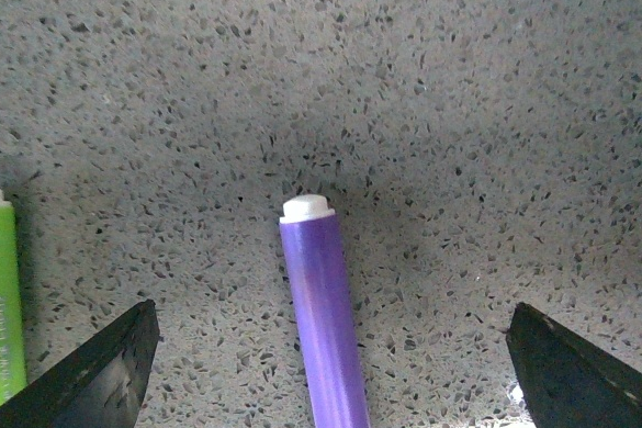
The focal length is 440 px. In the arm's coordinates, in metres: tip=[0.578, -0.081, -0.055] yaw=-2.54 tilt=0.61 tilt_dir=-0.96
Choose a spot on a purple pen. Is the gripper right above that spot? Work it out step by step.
Purple pen: at (325, 344)
Going straight down, the gripper lands at: (322, 312)
Error right in the image: about 0.001 m
Error up in the image: about -0.008 m
Image right, in the arm's axes = (cos(yaw), sin(yaw)) = (cos(-2.54), sin(-2.54)) = (-0.824, -0.566)
Image up, in the arm's axes = (-sin(yaw), cos(yaw)) = (0.566, -0.824)
Move = error right * image right + error up * image up = 0.001 * (-0.824, -0.566) + (-0.008) * (0.566, -0.824) = (-0.005, 0.006) m
Target = tip + move = (0.578, -0.081) + (-0.005, 0.006) = (0.573, -0.075) m
Length of the move = sqrt((-0.005)^2 + 0.006^2) = 0.008 m
Lined up (within 0.02 m)? 0.008 < 0.02, so yes
